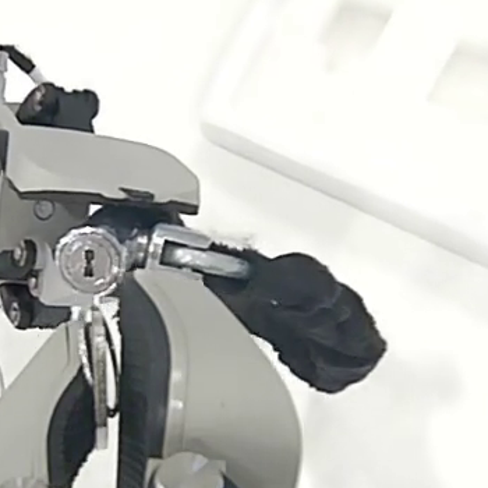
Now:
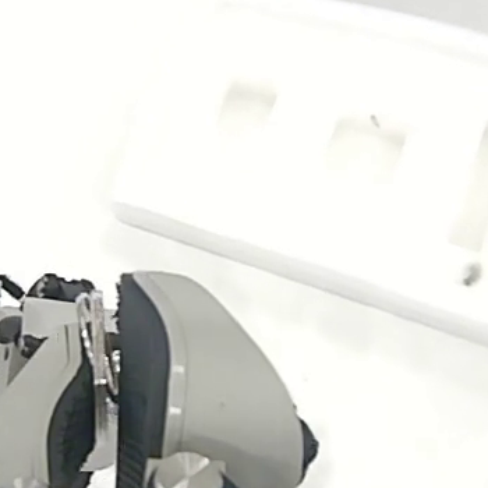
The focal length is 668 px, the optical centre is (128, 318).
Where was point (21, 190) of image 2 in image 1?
[118, 98]
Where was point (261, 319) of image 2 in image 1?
[342, 254]
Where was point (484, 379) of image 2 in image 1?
out of view
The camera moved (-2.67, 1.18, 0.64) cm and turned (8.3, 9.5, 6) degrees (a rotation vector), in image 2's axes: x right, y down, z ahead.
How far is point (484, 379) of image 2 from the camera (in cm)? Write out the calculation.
In image 1: out of view, so can't triangulate
Depth ≈ 44.6 cm
